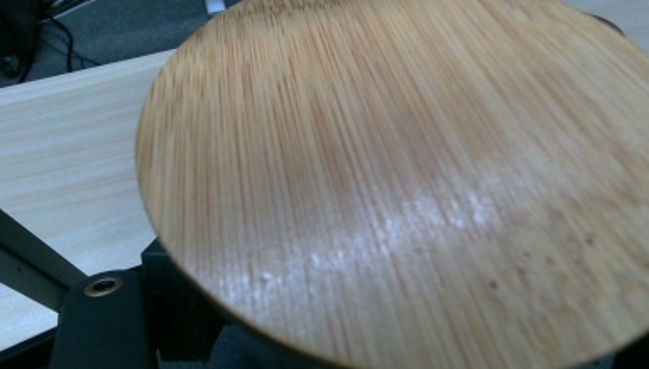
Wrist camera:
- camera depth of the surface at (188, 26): 54.7in.
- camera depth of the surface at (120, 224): 6.3in.
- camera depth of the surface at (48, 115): 8.1in.
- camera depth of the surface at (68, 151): 7.4in.
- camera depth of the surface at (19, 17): 49.0in.
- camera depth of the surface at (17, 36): 47.6in.
